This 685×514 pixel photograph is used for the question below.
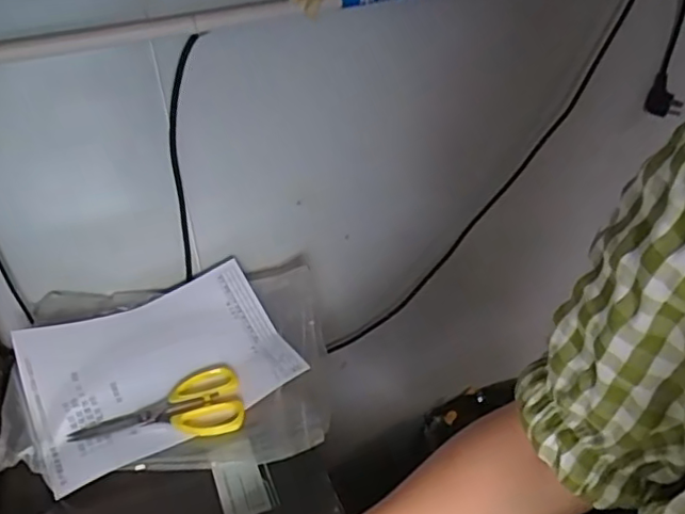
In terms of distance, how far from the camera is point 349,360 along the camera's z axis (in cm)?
105.8

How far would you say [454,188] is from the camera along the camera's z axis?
0.97 metres

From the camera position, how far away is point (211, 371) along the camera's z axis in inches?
28.93

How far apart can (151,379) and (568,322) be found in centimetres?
55.6

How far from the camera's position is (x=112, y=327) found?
752 millimetres

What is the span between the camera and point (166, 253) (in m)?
1.11

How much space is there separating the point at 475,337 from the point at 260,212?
0.49 meters

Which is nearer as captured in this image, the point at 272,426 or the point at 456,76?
the point at 272,426

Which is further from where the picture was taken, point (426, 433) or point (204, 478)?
point (426, 433)

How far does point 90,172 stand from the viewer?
86.4 centimetres

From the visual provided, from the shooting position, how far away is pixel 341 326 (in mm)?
1005

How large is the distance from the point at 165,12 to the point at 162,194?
0.40 m

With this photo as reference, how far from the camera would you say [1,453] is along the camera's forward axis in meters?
0.62

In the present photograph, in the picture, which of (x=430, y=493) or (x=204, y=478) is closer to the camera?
(x=430, y=493)

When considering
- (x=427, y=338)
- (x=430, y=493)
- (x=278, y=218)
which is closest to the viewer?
(x=430, y=493)

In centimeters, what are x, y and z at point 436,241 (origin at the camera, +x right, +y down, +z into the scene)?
(14.6, -2.4, 99.6)

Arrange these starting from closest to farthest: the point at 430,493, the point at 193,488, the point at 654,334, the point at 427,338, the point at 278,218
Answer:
the point at 654,334 → the point at 430,493 → the point at 193,488 → the point at 278,218 → the point at 427,338

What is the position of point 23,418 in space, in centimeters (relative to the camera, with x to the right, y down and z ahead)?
(-33.3, 16.9, 65.1)

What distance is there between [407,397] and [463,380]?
0.12 metres

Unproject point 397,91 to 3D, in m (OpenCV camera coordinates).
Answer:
(0.073, -0.218, 0.839)

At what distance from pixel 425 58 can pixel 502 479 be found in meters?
0.60

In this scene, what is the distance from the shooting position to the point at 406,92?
2.780ft

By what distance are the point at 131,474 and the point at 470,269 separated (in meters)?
0.62
